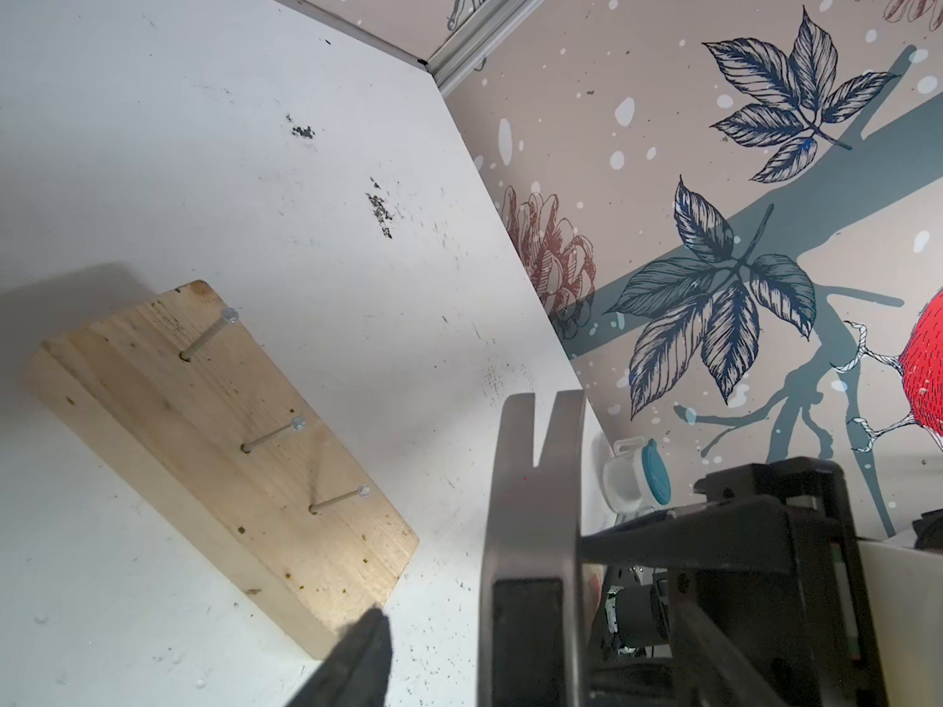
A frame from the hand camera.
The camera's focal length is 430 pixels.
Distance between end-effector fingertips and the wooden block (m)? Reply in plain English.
Distance is 0.202 m.
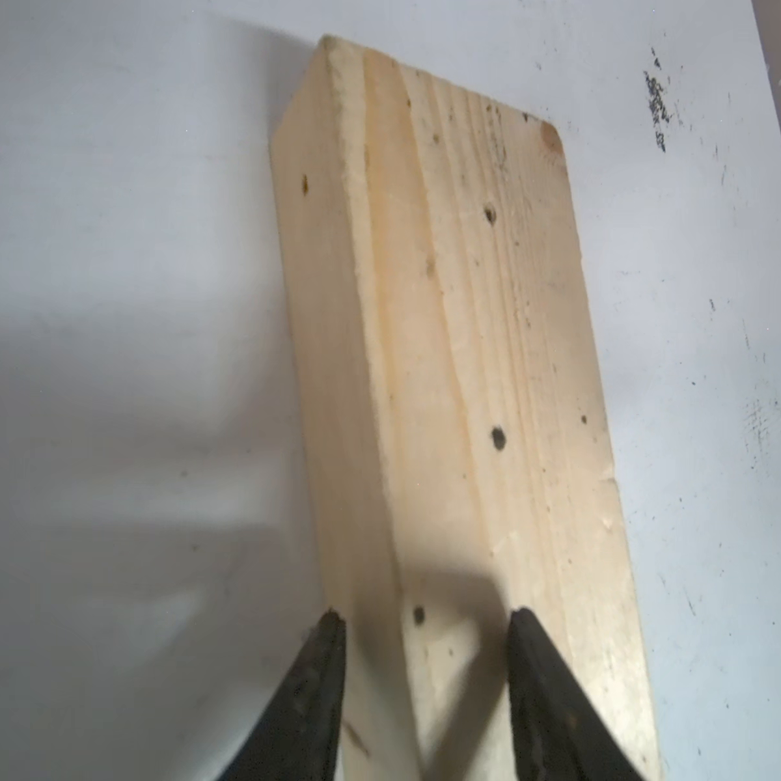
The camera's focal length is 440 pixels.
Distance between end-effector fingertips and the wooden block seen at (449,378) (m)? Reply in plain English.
Distance is 0.051 m.
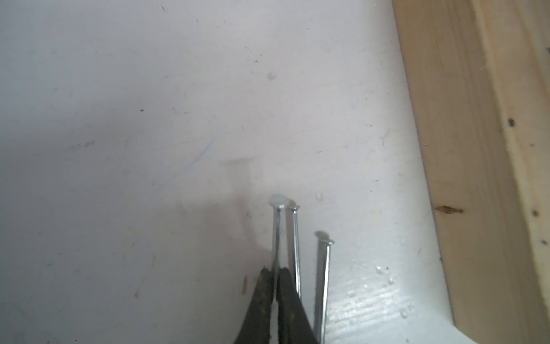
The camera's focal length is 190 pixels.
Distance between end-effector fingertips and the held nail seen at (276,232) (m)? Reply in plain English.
Distance is 0.020 m.
